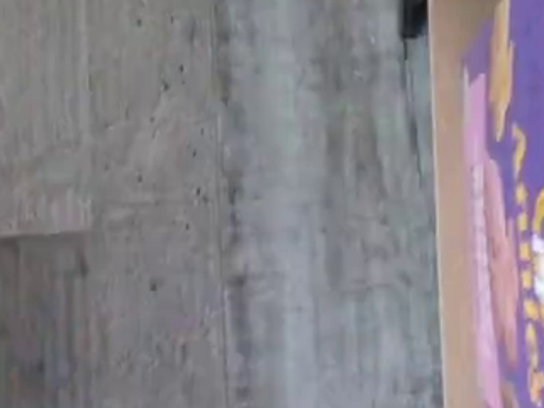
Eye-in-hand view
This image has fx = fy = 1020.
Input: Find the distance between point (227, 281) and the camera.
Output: 45.6 centimeters
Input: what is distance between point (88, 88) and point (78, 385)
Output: 13.1 centimeters
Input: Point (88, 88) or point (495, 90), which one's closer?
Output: point (495, 90)
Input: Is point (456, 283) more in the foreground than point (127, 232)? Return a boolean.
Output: true
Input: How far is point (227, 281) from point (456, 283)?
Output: 11.7 centimeters
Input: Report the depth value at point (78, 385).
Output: 45.6 centimeters
